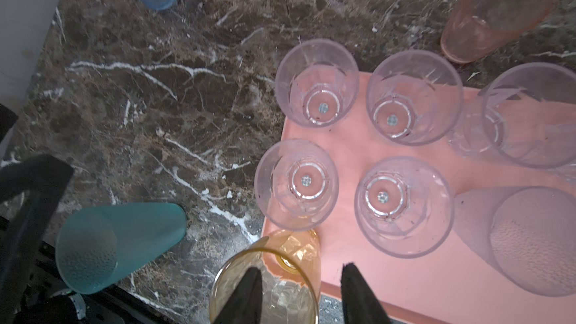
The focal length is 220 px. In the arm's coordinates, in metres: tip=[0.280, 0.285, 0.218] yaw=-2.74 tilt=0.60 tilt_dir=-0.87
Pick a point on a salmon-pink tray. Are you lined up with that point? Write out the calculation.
Salmon-pink tray: pixel (431, 297)
Spot straight below the gripper: (324, 222)
Offset right in the picture ≈ 0.118 m
Offset up in the picture ≈ -0.096 m
Picture right, in the arm's axes = (cos(yaw), sin(yaw)) = (cos(-2.74), sin(-2.74)) = (-0.920, -0.391)
Picture up, in the arm's axes = (-sin(yaw), cos(yaw)) = (0.391, -0.920)
Move = offset right * picture right + offset up * picture up = 0.118 * (-0.920, -0.391) + (-0.096) * (0.391, -0.920) = (-0.146, 0.042) m
Target = tip + move = (0.280, 0.285) + (-0.146, 0.042) = (0.134, 0.327) m
Length of the move = sqrt((-0.146)^2 + 0.042^2) = 0.152 m
Lined up (within 0.02 m)? 0.152 >= 0.02, so no
